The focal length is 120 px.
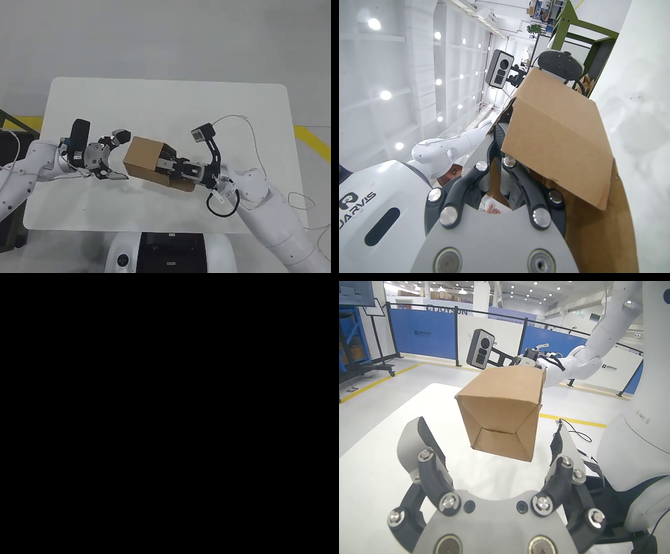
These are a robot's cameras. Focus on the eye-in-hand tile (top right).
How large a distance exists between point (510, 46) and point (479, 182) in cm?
675.0

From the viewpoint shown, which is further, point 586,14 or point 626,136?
point 586,14

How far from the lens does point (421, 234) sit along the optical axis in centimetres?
23.2

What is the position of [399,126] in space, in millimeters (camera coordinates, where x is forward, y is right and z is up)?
(3600, -3036, 154)

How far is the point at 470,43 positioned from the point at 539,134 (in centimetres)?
605.8

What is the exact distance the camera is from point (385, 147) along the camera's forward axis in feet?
10.975

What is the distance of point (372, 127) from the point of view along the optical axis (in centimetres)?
292.8

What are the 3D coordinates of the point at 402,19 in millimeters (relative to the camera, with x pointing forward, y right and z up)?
(2788, -2460, 2788)

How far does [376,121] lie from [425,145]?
12.739ft

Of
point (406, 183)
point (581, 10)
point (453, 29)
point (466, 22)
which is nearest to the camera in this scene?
point (406, 183)

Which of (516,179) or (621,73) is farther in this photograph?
(621,73)

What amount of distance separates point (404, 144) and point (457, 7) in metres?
4.730

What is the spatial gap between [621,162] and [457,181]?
1.200 feet

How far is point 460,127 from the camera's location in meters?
5.880

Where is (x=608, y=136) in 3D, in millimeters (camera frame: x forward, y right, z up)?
(330, 302, -14)

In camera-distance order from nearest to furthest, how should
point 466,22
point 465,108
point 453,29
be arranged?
point 453,29
point 466,22
point 465,108

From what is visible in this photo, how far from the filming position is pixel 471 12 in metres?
3.963

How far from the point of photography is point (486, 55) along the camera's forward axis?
608.5cm

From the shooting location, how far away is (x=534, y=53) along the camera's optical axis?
1306 mm

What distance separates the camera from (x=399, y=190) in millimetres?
247

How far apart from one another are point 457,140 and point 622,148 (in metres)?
0.501

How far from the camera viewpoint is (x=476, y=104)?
6.650 metres

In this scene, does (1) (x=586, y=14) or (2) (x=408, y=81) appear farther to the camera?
(2) (x=408, y=81)
